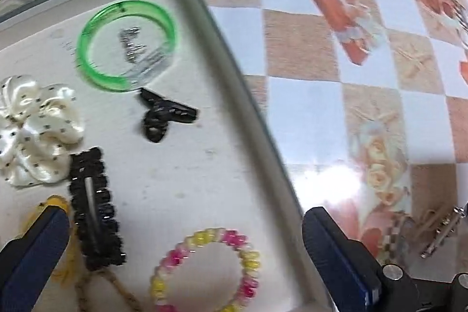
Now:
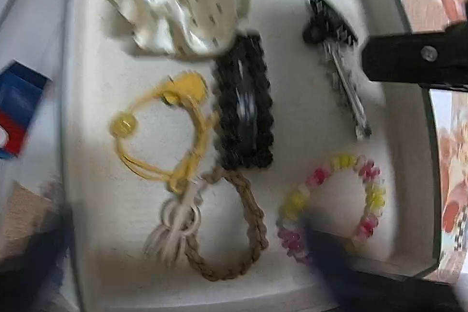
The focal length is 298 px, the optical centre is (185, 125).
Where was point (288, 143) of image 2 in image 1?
[143, 235]
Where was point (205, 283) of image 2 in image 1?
out of view
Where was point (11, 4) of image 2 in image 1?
out of view
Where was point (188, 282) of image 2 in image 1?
out of view
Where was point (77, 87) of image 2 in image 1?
out of view
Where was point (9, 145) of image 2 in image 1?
out of view
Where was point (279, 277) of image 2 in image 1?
out of view
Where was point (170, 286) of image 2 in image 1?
out of view
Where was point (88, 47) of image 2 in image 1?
out of view
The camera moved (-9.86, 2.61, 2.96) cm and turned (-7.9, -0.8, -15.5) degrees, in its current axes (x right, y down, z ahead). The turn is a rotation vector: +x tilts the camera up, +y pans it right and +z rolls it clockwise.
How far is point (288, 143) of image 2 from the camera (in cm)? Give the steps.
Match in image 1: (143, 235)
Lens distortion: too large to triangulate
Depth by eye ≈ 16.3 cm
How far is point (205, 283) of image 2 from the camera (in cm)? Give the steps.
Match in image 1: out of view, so can't triangulate
Depth by eye ≈ 15.0 cm
